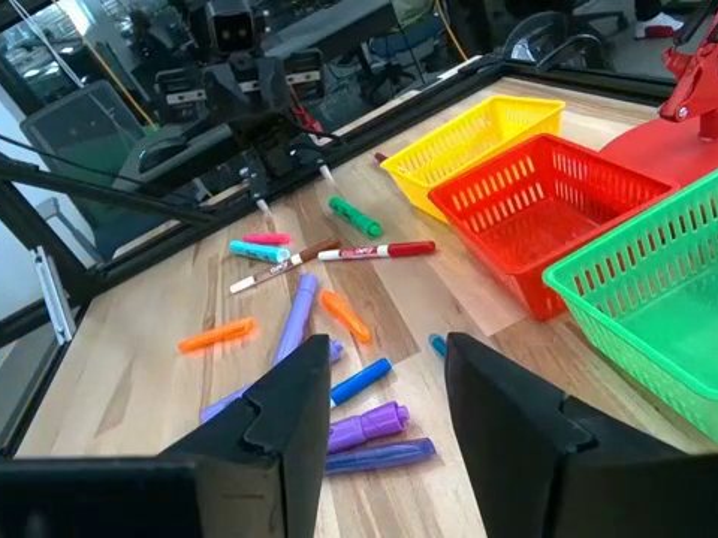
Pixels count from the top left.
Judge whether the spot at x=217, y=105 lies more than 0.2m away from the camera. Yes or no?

Yes

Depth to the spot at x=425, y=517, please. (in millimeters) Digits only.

250

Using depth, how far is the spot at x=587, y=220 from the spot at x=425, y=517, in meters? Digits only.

0.255

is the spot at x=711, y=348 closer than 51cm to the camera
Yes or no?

Yes

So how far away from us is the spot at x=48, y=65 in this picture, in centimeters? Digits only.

308.8

